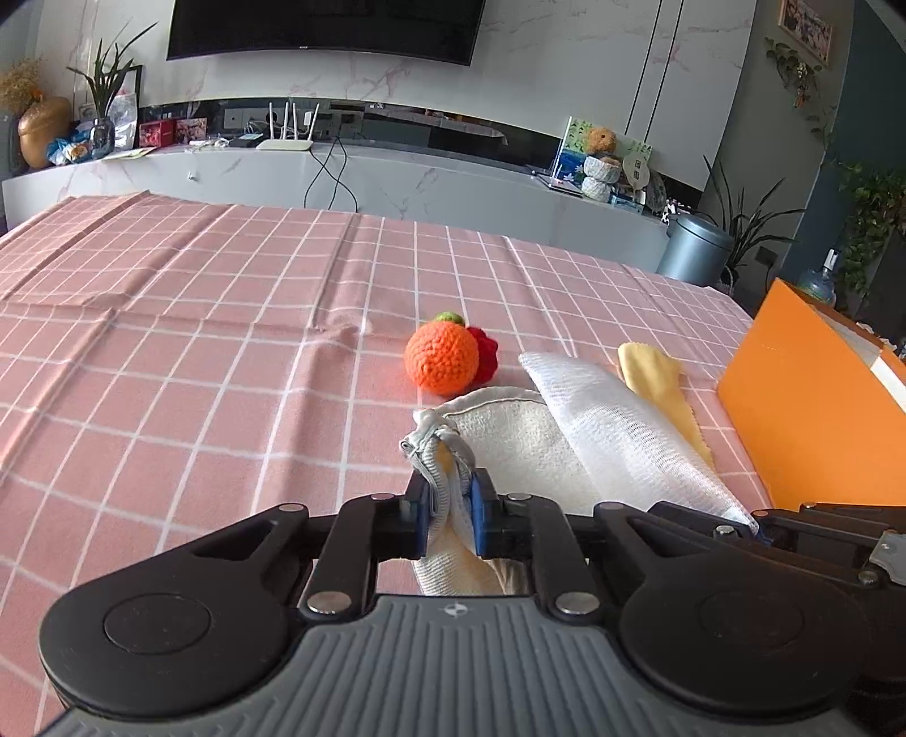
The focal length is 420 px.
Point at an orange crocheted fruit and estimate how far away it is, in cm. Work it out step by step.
Pixel: (441, 351)
Endpoints: (408, 342), (476, 371)
Size in the image = √((476 − 408)² + (371 − 342)²) = 74 px
Actual size ≈ 4.1 cm
Distance from the camera = focal length × actual size / size in the image = 420 × 4.1 / 74 = 23.3 cm
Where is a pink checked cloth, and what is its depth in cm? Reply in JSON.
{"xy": [199, 367], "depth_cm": 22.1}
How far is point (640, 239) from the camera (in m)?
1.474
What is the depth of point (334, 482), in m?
0.185
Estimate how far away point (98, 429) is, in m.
0.166
